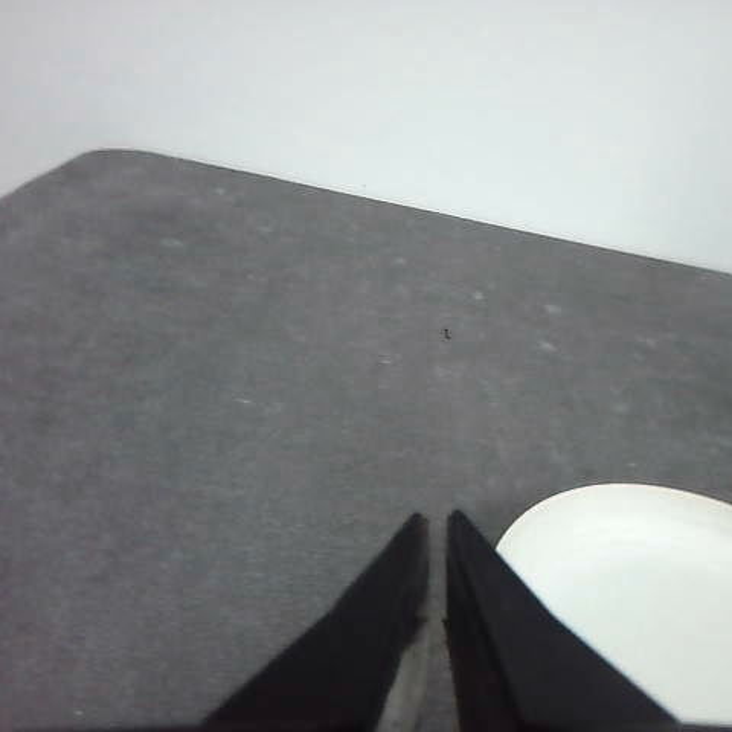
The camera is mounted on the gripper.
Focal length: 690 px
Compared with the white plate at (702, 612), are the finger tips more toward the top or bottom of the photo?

Top

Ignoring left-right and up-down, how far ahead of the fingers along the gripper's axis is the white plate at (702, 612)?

144 millimetres

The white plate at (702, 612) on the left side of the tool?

No

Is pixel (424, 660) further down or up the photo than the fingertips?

Down

